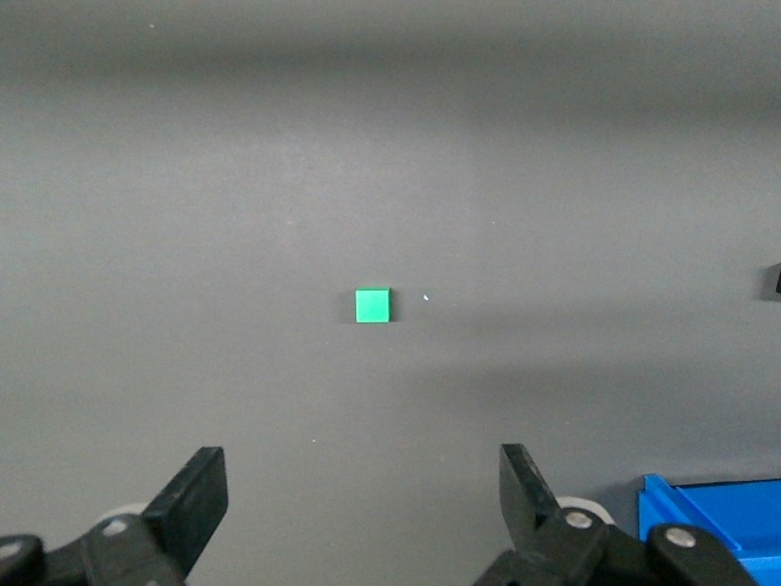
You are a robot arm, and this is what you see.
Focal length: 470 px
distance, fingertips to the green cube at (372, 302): 0.360 m
